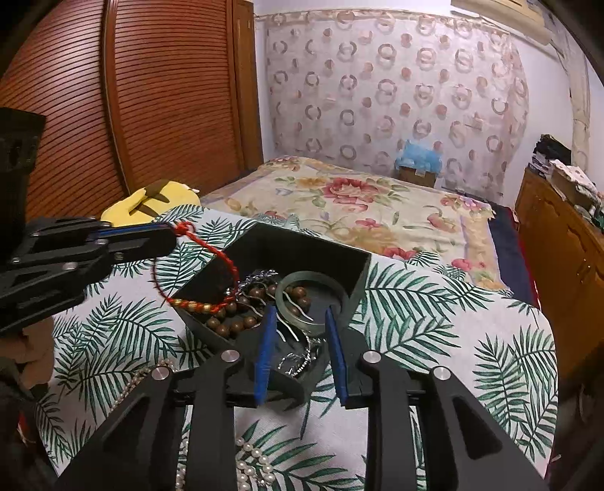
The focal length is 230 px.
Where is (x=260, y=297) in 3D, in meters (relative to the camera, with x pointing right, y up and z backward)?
(-0.040, -0.041, -0.223)

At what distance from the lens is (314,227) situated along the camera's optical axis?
0.840m

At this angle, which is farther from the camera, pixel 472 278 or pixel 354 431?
pixel 472 278

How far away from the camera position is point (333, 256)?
0.218 meters

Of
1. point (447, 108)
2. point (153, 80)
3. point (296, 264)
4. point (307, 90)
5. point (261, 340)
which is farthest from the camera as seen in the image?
point (307, 90)

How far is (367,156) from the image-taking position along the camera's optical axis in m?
1.839

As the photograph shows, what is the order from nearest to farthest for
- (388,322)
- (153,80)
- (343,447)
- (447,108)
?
(343,447), (388,322), (153,80), (447,108)

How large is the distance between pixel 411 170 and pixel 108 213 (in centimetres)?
183.2

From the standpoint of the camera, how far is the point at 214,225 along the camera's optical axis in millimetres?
358

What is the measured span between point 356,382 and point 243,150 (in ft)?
4.669

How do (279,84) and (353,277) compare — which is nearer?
(353,277)

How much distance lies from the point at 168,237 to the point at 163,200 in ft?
2.086

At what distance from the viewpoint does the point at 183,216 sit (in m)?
0.395

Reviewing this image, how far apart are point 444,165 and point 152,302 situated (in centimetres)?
204.4

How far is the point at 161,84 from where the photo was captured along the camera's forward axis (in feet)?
2.102

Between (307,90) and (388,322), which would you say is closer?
(388,322)

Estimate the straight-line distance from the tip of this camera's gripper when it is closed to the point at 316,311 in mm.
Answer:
95

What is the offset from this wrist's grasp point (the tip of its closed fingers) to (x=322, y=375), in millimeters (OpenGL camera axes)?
(16, -60, -38)

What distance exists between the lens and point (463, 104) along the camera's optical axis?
1175 mm

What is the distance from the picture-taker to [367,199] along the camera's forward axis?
1.028 m

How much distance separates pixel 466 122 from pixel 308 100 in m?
1.363

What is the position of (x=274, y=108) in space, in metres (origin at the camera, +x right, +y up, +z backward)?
(-0.252, 1.410, -1.916)

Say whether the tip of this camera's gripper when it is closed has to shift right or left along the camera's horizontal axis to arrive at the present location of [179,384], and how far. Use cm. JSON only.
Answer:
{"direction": "left", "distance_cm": 4.5}

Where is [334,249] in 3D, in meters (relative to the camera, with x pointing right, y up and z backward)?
(0.031, 0.005, -0.213)

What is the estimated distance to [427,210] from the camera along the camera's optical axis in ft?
3.101

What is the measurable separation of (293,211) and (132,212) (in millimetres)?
612

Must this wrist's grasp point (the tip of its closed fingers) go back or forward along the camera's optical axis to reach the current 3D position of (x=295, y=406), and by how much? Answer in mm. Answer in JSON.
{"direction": "forward", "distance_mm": 24}
